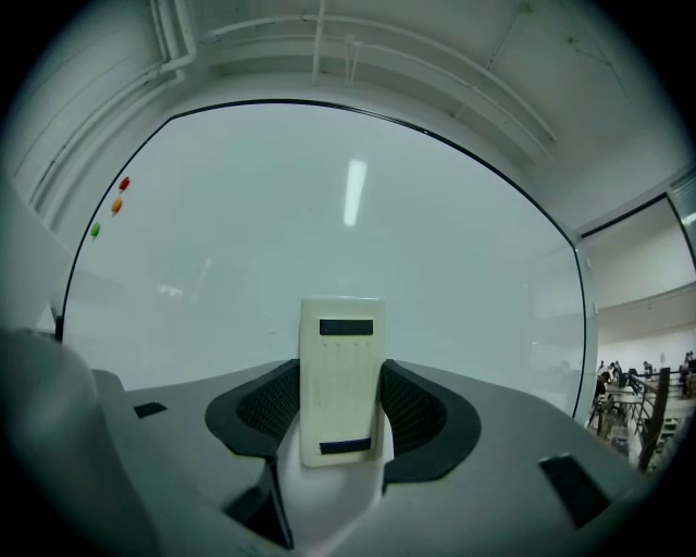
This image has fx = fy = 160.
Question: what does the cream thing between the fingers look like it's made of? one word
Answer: Plastic

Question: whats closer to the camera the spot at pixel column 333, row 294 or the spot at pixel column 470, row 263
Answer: the spot at pixel column 333, row 294

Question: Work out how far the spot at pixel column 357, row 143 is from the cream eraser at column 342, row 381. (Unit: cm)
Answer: about 26.0 centimetres

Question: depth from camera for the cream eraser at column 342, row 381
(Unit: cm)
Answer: about 8.8 centimetres

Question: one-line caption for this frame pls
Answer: A gripper holds a flat cream rectangular object with two dark strips in front of a large whiteboard.

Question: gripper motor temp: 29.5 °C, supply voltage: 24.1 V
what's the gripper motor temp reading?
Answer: 29.5 °C

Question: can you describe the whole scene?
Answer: A wide fisheye view shows a grey and black gripper holding a cream rectangular piece in front of a big whiteboard with a dark frame. Red, orange and green markers or magnets sit at the board's left edge, and white pipes run along the wall and ceiling above. Off to the right, the room opens up to a cluttered area in the background.

